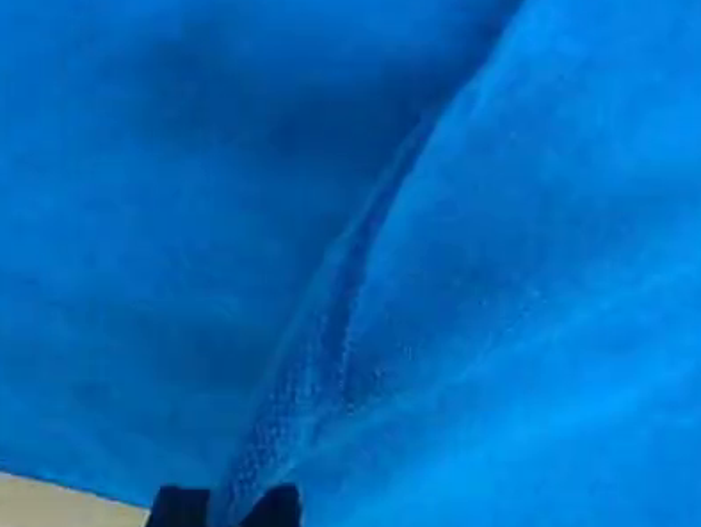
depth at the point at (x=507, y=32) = 0.239 metres
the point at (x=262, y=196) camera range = 0.258 metres
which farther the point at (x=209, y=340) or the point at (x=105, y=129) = The point at (x=209, y=340)
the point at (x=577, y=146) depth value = 0.259 metres
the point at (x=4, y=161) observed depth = 0.248 metres
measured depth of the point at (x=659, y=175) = 0.263 metres
